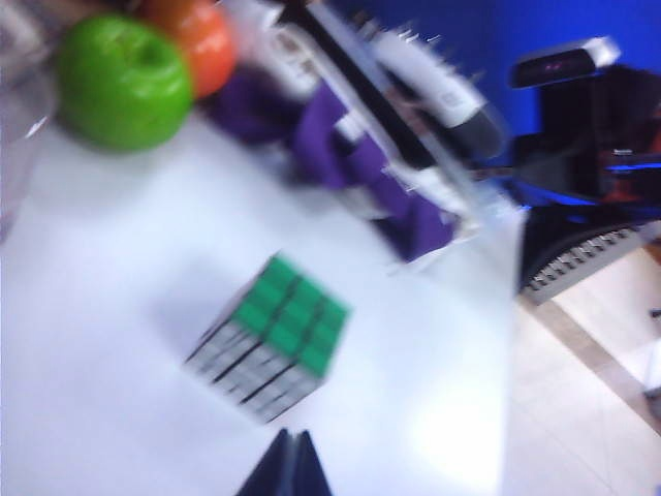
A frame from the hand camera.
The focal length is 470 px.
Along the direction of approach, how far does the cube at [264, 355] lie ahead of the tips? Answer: Around 10.9 cm forward.
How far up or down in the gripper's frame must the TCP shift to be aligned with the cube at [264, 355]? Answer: It's 7.6 cm down.
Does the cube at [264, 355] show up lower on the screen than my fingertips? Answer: No.
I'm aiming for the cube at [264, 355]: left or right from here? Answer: Left, no doubt.
